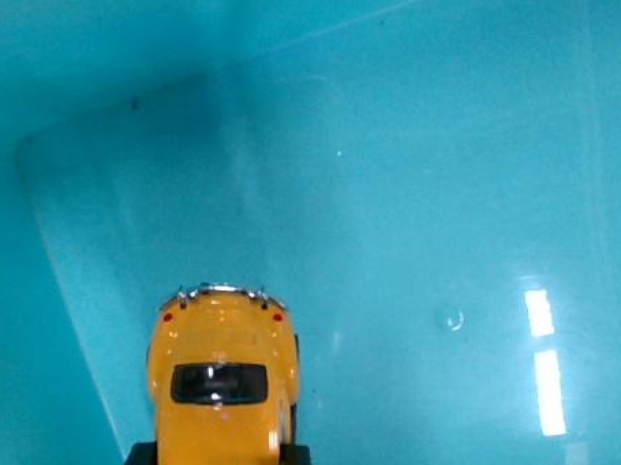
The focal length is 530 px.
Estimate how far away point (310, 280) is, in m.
0.202
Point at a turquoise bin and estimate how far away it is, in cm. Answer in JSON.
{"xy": [433, 146], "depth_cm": 18.2}
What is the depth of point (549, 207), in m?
0.180
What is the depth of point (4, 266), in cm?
19.7
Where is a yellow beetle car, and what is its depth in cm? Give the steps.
Position in the image: (223, 349)
Edges: (157, 443), (280, 443)
Span in pixels = 280 - 157 = 123 px
Real span ≈ 3.2 cm
Distance = focal length × real span / span in pixels = 530 × 3.2 / 123 = 13.8 cm
